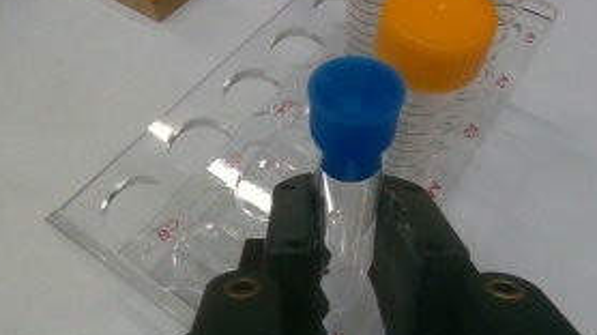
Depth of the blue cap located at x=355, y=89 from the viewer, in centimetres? 6.4 cm
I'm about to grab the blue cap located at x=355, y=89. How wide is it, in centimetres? 1.2 cm
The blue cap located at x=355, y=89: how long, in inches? 0.7 in
